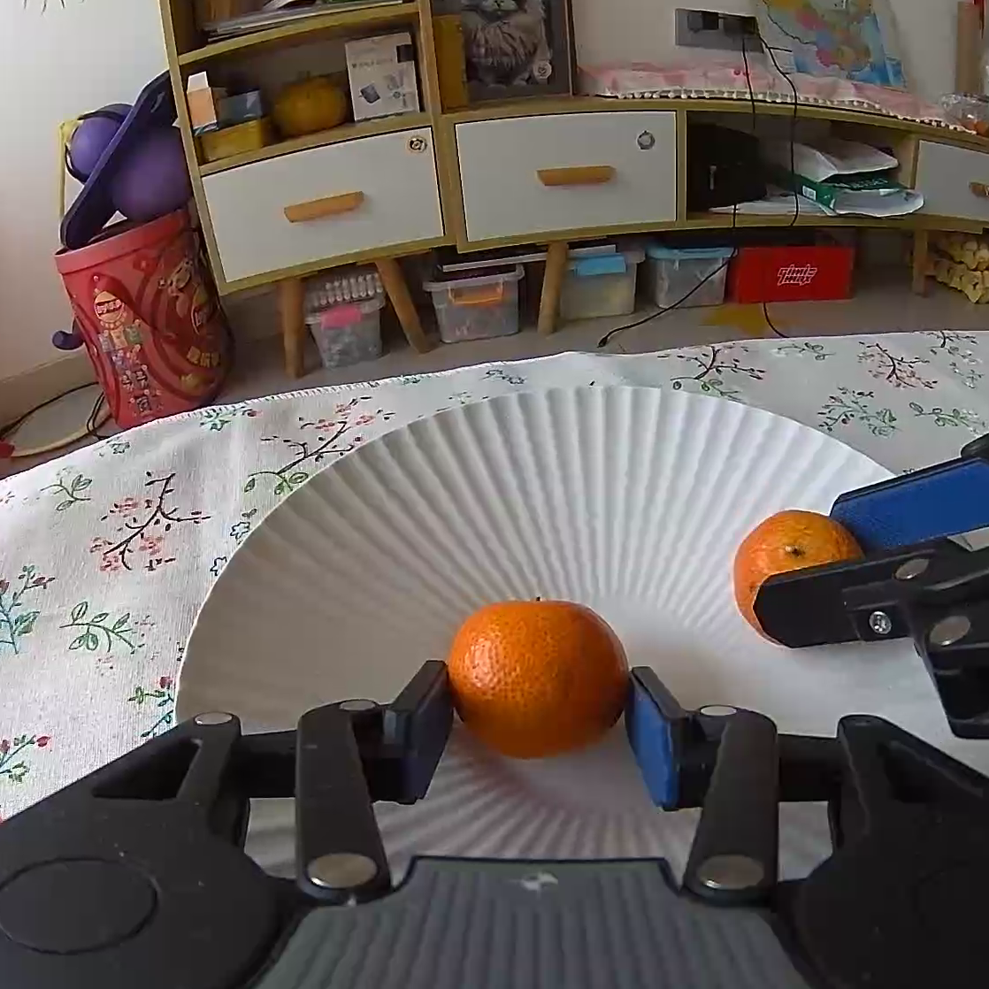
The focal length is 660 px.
> How wide is the small orange seen at (536, 670) where the fingers would close on it, in inches?
1.5 inches
> Tell me the distance between the camera and the white plate. Use inches.
8.4 inches
